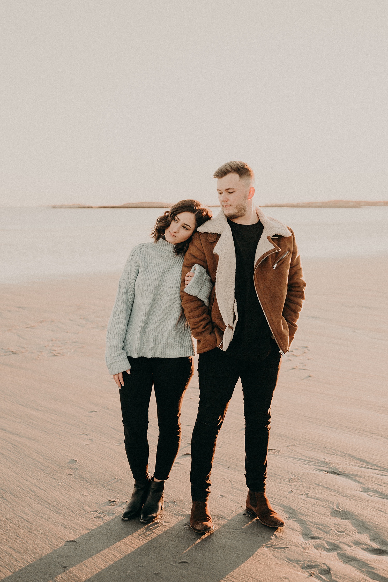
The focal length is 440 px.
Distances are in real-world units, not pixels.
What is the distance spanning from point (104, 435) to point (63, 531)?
0.98 metres

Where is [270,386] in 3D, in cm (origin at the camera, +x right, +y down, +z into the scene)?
(40, 50, 229)

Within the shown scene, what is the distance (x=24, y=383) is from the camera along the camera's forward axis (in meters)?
4.10

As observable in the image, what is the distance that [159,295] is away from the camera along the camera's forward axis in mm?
2326

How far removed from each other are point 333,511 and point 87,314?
506cm

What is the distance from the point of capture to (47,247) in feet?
57.9

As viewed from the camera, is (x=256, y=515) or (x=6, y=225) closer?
(x=256, y=515)

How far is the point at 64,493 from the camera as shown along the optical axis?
254 centimetres

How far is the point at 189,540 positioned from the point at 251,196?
1750 millimetres

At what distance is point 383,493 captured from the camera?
8.14ft

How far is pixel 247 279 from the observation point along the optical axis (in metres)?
2.23

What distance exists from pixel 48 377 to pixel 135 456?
87.5 inches

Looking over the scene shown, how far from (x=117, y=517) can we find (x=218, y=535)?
545 millimetres

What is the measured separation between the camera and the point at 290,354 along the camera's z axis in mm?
4863

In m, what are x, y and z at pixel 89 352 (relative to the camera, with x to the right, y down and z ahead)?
(-1.19, 0.70, 5.02)

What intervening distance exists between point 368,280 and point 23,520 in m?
8.14

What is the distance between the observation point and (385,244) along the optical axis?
19.3 metres

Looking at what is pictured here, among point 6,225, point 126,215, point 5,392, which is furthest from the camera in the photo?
point 126,215

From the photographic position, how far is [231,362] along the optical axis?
2.20 metres

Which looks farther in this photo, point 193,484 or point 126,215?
point 126,215

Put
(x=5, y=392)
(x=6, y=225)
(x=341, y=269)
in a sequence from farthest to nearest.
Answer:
(x=6, y=225)
(x=341, y=269)
(x=5, y=392)

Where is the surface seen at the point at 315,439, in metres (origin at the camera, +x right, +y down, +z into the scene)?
(0.85, 1.04, 3.08)

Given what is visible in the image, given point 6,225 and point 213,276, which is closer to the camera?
point 213,276
